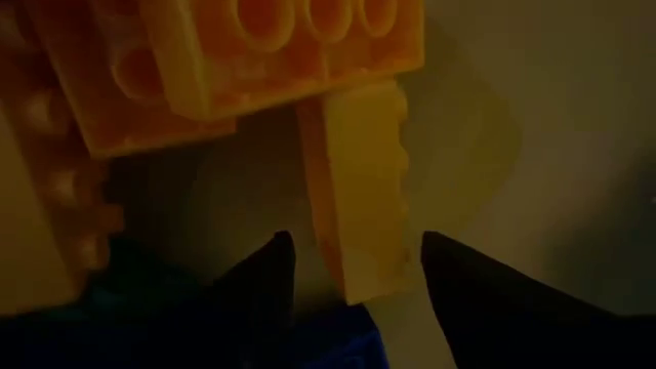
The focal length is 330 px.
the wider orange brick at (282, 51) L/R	Left.
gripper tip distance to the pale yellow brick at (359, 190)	27mm.
